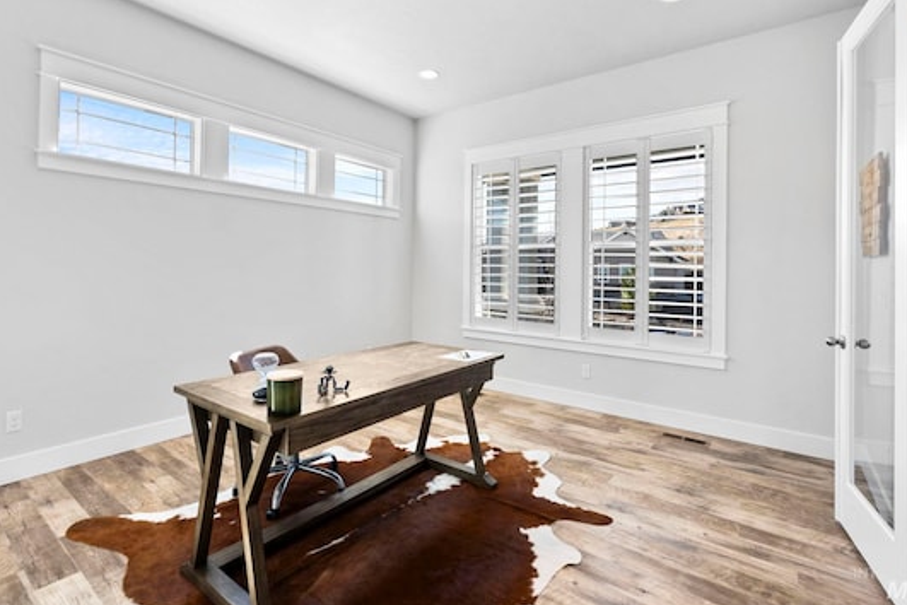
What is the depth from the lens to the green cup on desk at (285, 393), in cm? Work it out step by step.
Opposite edges: (284, 368), (284, 417)
Actual size across the line of sight ≈ 16.4 cm
Size in pixels = 417 - 368 = 49 px
Focal length ≈ 470 px
Distance from the camera = focal length × actual size / size in pixels = 470 × 16.4 / 49 = 157.3 cm
